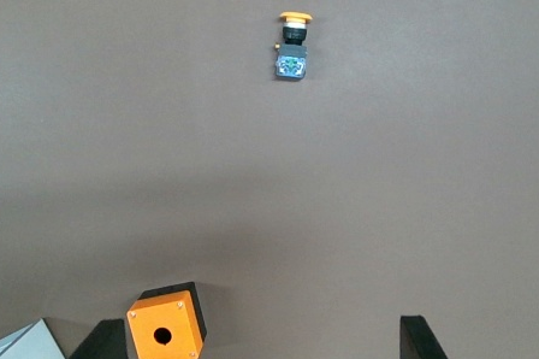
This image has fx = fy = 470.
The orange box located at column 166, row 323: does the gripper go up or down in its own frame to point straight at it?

Down.

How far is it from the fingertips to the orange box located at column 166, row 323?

0.445 m.

